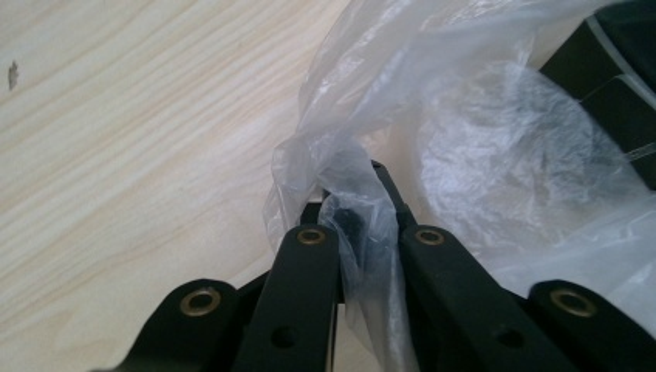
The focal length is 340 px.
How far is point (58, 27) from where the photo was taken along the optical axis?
0.172 meters

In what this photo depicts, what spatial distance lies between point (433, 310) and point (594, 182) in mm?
88

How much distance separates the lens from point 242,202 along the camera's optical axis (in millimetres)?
140

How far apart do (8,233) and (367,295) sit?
0.550ft

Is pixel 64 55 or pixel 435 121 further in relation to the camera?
pixel 64 55

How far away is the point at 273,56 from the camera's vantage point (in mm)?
154

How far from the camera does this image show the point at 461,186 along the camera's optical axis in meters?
0.118

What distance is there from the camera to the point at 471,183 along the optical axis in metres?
0.118

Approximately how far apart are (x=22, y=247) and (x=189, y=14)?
0.131 metres

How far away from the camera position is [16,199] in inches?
6.05

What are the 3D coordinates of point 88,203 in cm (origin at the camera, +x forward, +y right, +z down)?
(14.9, -10.7, 0.8)

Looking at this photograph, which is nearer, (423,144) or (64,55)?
(423,144)

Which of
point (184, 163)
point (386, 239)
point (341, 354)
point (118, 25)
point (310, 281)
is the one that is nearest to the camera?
point (310, 281)

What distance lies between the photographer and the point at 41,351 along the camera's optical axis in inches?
5.39

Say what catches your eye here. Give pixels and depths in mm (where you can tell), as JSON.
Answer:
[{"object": "bag", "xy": [481, 155], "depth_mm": 120}, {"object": "dark box", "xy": [611, 70]}]

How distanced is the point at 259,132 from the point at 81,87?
9.5 centimetres

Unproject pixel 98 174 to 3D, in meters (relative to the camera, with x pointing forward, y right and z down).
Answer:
(0.151, -0.104, -0.005)

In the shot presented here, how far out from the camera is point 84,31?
170 millimetres
